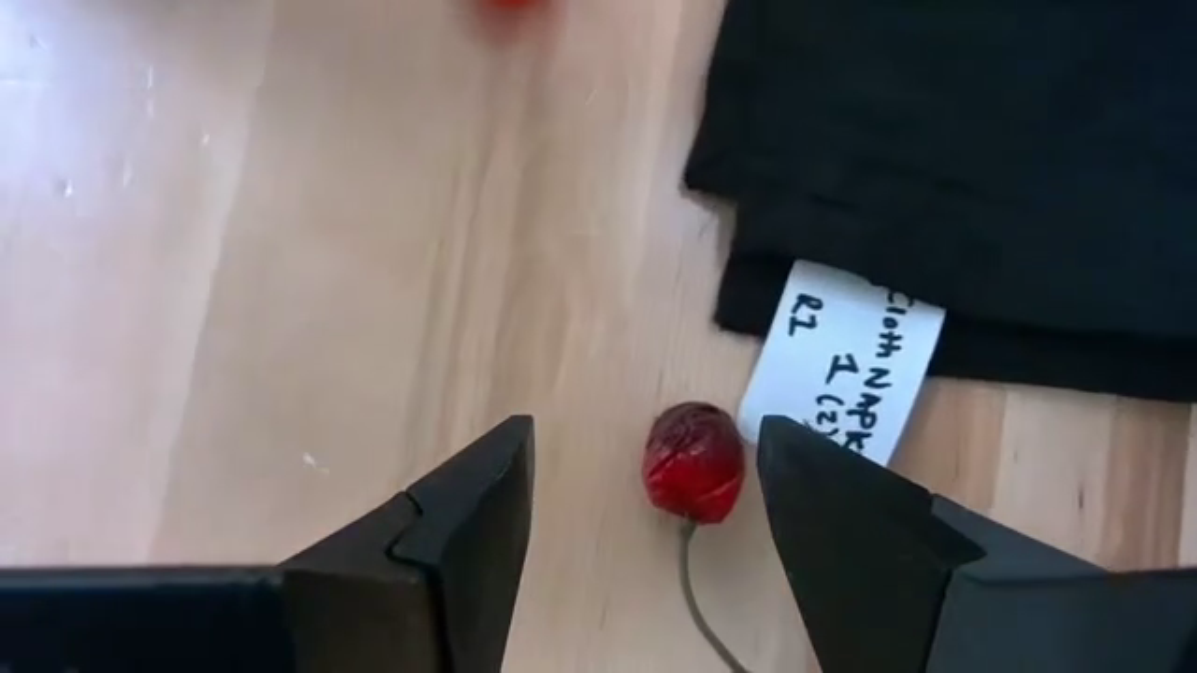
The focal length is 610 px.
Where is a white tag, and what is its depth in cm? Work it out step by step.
Position in the image: (853, 333)
Endpoints: (765, 344), (914, 400)
Size in the image = √((914 − 765)² + (400 − 344)²) = 159 px
Actual size ≈ 3.5 cm
Distance = focal length × actual size / size in the image = 610 × 3.5 / 159 = 13.4 cm
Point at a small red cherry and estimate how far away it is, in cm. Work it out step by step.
Position in the image: (696, 447)
Endpoints: (677, 515), (713, 407)
Size in the image = √((713 − 677)² + (515 − 407)²) = 114 px
Actual size ≈ 2.3 cm
Distance = focal length × actual size / size in the image = 610 × 2.3 / 114 = 12.3 cm
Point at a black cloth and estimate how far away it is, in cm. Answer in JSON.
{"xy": [945, 146], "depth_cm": 13.4}
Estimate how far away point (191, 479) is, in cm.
12.8
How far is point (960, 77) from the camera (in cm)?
13.6
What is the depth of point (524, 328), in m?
0.134
